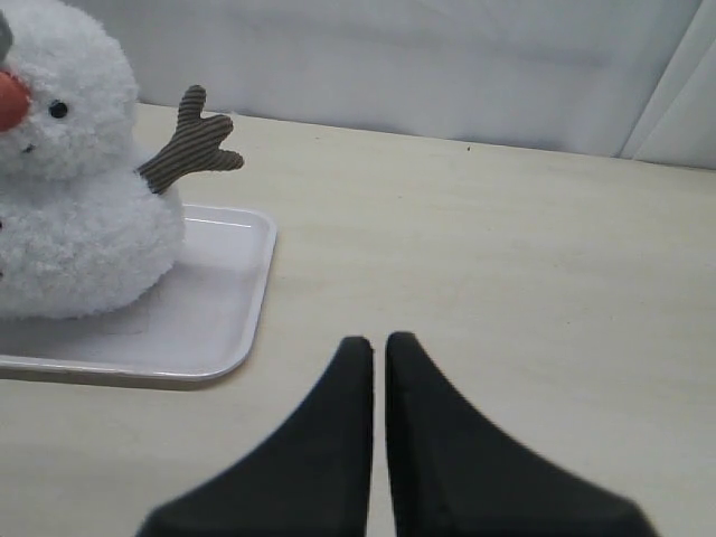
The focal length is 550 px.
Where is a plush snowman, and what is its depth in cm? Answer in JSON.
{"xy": [73, 213], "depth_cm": 31.2}
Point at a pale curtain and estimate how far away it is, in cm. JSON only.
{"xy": [448, 67], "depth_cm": 65.9}
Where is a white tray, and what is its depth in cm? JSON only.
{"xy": [218, 329], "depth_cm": 38.4}
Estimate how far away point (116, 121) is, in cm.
30.8
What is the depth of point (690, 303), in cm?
48.4
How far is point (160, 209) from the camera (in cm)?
35.1
